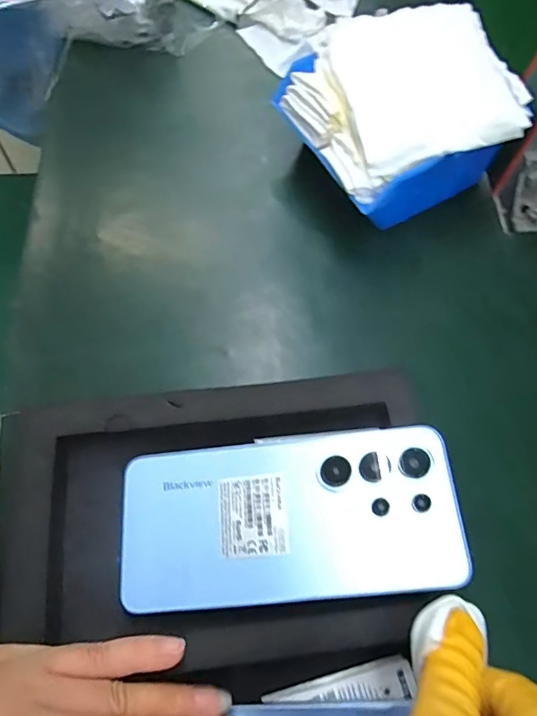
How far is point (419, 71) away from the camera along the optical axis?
319mm

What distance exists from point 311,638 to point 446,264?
0.847 ft

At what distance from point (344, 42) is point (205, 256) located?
0.556 feet

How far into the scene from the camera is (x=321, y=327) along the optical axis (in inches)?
12.62

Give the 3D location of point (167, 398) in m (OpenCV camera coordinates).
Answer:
(-0.056, 0.023, 0.262)

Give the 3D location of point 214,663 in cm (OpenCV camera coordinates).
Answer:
(-2.5, 13.9, 21.3)

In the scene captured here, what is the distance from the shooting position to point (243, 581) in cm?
22.8

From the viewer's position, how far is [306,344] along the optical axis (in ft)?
1.034

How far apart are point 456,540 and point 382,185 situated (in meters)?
0.215

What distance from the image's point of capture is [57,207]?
347mm

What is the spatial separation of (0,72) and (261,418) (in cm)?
87.7

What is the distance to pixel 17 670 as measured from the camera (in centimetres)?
18.9

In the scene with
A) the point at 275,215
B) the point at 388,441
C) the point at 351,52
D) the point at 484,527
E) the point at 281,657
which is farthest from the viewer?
the point at 275,215

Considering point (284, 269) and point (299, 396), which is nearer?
point (299, 396)

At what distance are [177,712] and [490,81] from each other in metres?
0.387

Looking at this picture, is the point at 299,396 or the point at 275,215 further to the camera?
the point at 275,215

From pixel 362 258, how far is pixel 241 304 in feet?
0.311

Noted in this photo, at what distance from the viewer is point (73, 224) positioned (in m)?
0.343

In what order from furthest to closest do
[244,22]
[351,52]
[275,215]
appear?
[244,22]
[275,215]
[351,52]

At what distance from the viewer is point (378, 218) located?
1.070 feet

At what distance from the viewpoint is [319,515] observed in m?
0.237

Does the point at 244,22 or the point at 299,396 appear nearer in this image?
the point at 299,396

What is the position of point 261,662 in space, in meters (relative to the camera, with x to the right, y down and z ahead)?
(-0.003, 0.140, 0.214)
